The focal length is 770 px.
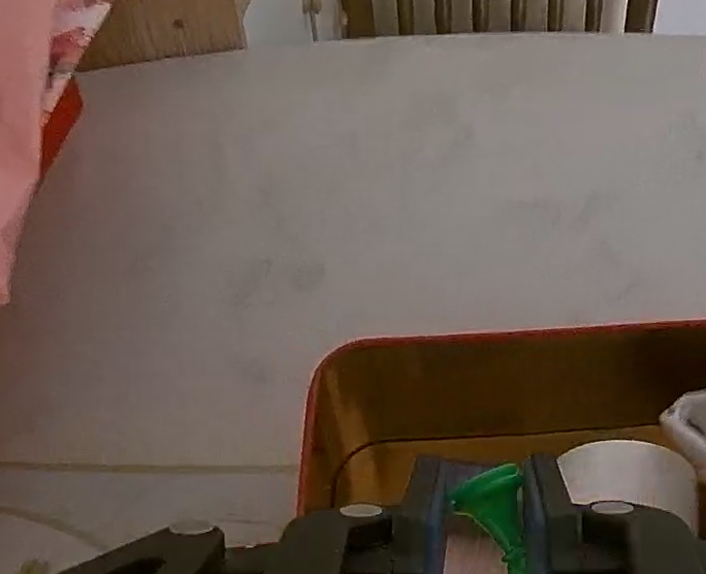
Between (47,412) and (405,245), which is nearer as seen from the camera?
(47,412)

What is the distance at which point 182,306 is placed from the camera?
33.0cm

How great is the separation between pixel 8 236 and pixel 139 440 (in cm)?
11.4

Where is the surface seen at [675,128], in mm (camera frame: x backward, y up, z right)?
(-382, 86, 171)

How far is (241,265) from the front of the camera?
34.3 centimetres

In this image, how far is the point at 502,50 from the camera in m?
0.457

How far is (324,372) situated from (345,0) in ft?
2.878

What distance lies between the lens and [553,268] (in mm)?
318

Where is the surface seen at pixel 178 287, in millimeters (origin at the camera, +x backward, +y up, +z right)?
(-339, 0, -78)

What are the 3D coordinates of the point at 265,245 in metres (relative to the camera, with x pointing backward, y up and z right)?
(-0.351, 0.019, -0.040)

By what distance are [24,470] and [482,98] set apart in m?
0.302

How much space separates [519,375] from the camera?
8.80 inches

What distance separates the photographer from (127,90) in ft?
1.562

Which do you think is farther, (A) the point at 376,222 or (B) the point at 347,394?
(A) the point at 376,222

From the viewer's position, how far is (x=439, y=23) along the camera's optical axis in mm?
1037

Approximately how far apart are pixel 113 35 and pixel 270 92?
5.41 inches

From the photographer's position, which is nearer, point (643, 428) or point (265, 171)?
point (643, 428)

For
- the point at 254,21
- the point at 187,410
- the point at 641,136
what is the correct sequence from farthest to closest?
1. the point at 254,21
2. the point at 641,136
3. the point at 187,410

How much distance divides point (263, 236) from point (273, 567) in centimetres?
27.4

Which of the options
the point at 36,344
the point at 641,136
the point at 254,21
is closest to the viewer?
the point at 36,344

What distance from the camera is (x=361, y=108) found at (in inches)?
16.67

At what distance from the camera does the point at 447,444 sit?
0.804ft

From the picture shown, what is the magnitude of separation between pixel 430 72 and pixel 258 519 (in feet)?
0.959
